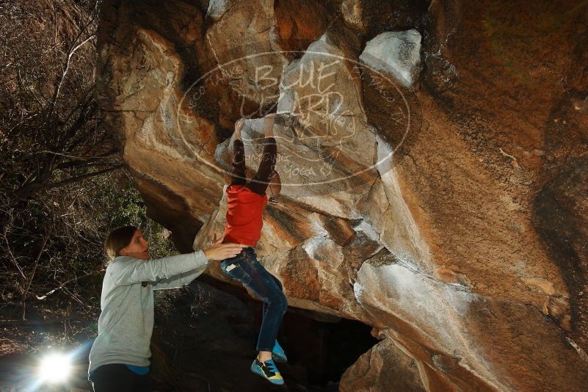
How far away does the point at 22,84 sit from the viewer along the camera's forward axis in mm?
7066

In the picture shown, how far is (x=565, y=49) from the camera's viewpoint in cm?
234

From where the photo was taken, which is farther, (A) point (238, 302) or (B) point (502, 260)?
(A) point (238, 302)

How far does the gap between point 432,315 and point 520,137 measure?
1.69 meters

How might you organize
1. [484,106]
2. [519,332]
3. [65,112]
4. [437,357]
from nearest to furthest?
[484,106], [519,332], [437,357], [65,112]

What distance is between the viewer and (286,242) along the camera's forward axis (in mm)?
4684

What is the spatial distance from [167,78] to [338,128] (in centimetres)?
183

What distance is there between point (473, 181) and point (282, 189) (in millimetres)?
1822

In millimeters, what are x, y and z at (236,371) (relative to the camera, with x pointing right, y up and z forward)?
(-770, -2324, 5738)

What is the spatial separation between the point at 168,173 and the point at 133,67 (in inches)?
47.4

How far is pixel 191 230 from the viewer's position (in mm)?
5996

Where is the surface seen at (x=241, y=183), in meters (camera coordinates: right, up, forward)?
(-0.45, 0.11, 3.70)

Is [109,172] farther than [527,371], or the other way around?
[109,172]

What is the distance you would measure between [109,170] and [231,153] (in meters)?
5.01

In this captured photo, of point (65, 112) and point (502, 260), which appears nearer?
point (502, 260)

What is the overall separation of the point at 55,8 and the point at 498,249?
26.6 feet

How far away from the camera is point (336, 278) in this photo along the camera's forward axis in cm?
469

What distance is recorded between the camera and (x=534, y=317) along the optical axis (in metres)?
3.09

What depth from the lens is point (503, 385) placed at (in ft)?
11.7

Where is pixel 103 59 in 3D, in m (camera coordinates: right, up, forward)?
(-1.91, 1.36, 4.32)

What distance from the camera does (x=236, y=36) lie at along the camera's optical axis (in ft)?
12.6

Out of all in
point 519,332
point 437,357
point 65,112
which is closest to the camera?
point 519,332

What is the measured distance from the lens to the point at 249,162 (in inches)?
162
